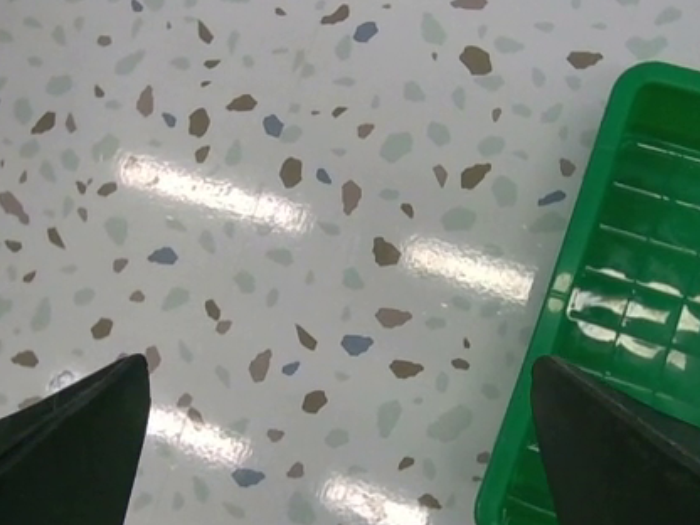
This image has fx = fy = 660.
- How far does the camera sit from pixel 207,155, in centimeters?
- Roughly 42.3 cm.
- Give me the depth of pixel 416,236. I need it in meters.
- Roughly 0.393 m.
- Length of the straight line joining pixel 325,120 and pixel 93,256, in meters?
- Roughly 0.173 m.
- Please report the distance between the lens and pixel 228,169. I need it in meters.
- Roughly 0.419 m.
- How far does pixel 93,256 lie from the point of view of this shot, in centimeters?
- Roughly 42.6 cm.
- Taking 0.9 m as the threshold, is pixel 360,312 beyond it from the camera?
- No.
